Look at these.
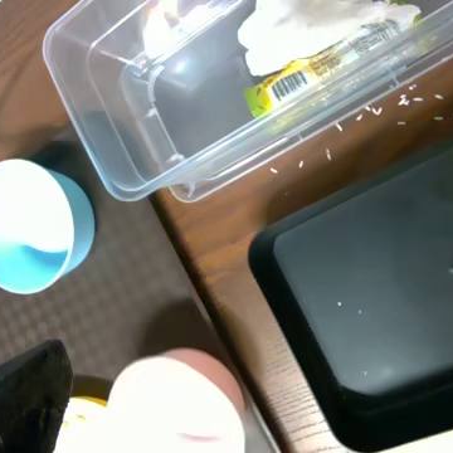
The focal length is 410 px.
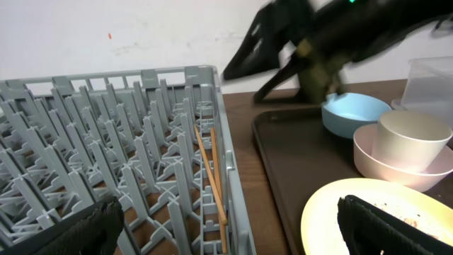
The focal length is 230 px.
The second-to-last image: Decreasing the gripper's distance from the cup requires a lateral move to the left.
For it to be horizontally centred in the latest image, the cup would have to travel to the left.
